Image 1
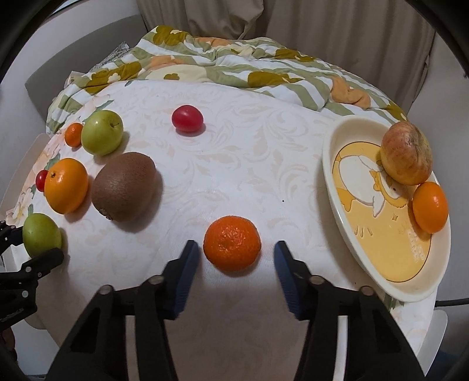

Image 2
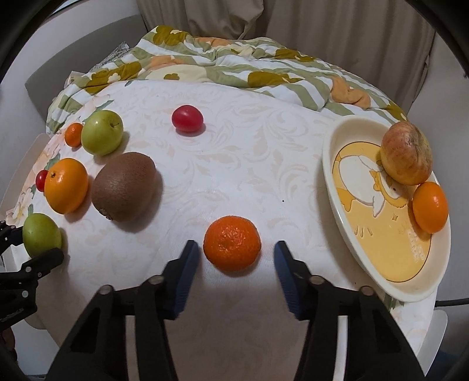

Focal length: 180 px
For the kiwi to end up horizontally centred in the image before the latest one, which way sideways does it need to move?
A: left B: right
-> B
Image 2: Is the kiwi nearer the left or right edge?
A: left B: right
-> A
